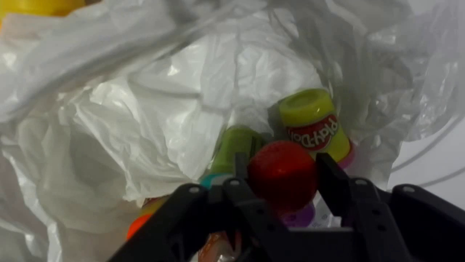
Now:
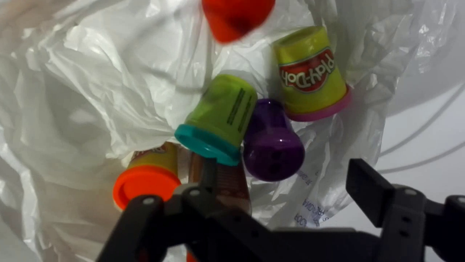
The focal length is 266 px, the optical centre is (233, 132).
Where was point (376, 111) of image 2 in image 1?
[379, 170]
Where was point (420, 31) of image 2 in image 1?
[421, 101]
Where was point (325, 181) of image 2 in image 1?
hidden
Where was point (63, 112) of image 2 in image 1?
[84, 158]
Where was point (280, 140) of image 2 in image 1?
moved
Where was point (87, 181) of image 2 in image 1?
[102, 222]
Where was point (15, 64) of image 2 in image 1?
[46, 121]
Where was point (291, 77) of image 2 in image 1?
[297, 137]
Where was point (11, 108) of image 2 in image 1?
[41, 162]
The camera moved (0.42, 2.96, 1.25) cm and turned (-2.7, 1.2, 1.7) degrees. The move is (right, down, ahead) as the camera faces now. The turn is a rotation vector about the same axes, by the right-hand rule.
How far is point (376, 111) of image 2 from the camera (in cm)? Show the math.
In image 1: (379, 170)
Lens distortion: small
With the camera's turn undone = (379, 170) rotated by (2.7, -1.2, -1.7) degrees = (372, 153)
Disparity in y = 153 − 111 = 42 px
Pixels from centre = 153 − 132 = 21 px
Depth = (focal length × move down − pixels from centre × move ahead) ÷ disparity = (266 × 2.96 − 21 × 1.25) ÷ 42 = (787.36 − 26.25) ÷ 42 = 761.11 ÷ 42 = 18.1 cm
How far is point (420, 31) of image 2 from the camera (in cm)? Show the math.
In image 1: (421, 101)
Lens distortion: small
With the camera's turn undone = (421, 101) rotated by (2.7, -1.2, -1.7) degrees = (413, 83)
Disparity in y = 83 − 31 = 52 px
Pixels from centre = 83 − 132 = -49 px
Depth = (focal length × move down − pixels from centre × move ahead) ÷ disparity = (266 × 2.96 − (-49) × 1.25) ÷ 52 = (787.36 − (-61.25)) ÷ 52 = 848.61 ÷ 52 = 16.3 cm
